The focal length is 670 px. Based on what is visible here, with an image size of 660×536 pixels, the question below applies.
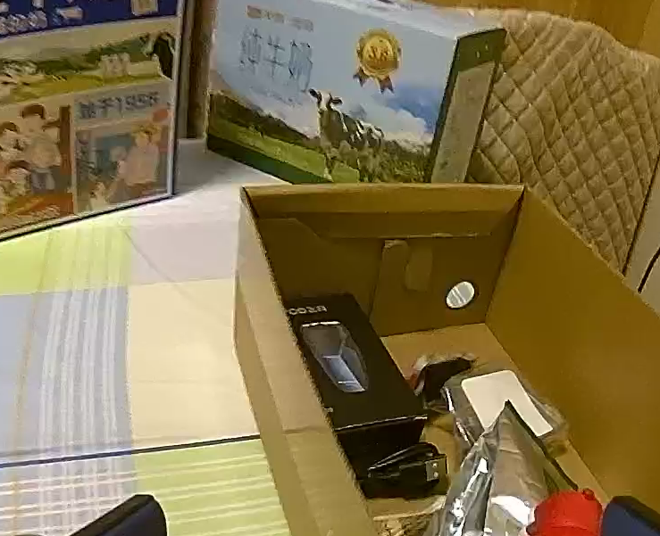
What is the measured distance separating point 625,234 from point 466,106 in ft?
1.557

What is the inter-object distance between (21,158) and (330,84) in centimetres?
29.2

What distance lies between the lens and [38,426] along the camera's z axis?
1.284 ft

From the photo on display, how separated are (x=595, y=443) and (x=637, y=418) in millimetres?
48

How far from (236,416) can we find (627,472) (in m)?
0.255

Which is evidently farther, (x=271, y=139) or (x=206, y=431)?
(x=271, y=139)

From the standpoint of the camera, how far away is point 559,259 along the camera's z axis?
1.441 feet

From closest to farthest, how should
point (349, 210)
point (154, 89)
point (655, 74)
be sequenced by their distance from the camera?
point (349, 210), point (154, 89), point (655, 74)

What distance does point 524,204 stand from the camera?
1.561ft

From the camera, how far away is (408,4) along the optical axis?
0.616 meters

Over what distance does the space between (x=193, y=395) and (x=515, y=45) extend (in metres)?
0.586

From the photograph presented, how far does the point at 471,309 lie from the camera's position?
1.724 ft

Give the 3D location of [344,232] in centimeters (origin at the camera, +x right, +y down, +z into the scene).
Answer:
(0.9, -2.4, 44.6)

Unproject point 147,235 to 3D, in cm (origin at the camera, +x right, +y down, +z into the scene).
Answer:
(-16.5, -3.1, 59.0)

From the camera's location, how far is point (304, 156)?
26.65 inches

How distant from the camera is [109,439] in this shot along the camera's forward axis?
393mm

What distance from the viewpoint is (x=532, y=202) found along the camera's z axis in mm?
466

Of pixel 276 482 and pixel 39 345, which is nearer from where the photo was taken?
pixel 276 482

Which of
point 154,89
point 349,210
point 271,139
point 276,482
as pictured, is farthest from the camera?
point 271,139

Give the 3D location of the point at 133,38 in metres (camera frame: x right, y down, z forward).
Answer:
(-0.169, -0.198, 0.532)

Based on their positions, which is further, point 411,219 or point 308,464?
point 411,219

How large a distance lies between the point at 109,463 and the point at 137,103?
1.077 ft

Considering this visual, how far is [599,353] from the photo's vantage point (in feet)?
1.318
